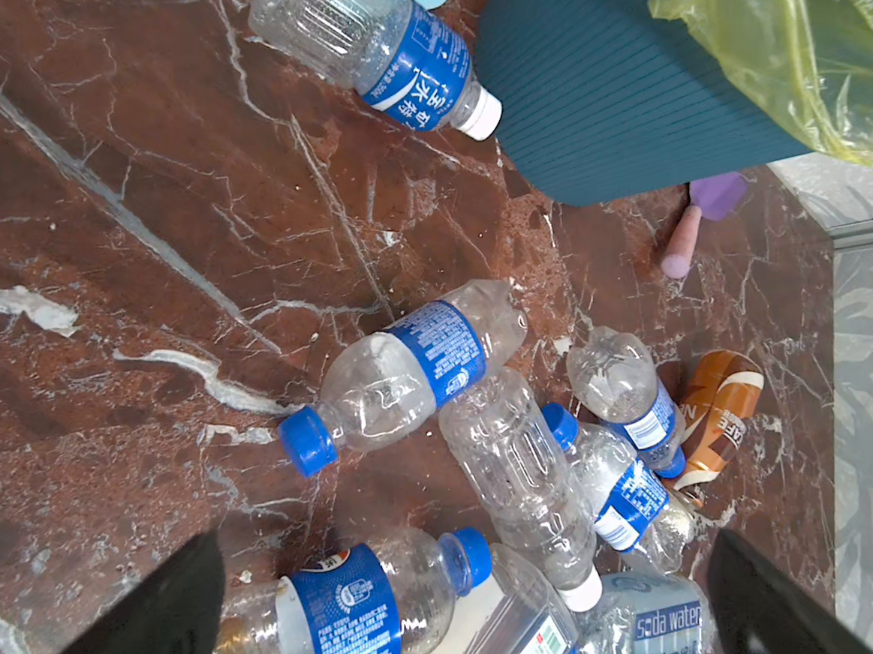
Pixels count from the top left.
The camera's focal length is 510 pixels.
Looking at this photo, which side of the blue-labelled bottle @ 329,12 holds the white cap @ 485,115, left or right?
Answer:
right
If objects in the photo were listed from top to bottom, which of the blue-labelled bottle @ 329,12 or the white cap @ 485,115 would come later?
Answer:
the white cap
